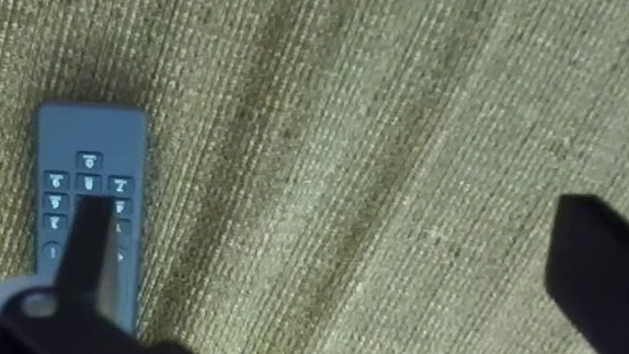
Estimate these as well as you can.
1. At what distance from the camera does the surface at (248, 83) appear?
0.335 metres
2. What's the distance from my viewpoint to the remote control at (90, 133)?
0.314 metres
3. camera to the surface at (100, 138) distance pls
0.315 metres
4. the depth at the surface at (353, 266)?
0.370 metres
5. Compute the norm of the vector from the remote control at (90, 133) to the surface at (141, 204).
0.037 metres
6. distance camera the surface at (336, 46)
0.330 metres
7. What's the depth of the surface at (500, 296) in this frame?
0.399 metres
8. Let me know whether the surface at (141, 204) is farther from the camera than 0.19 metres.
yes
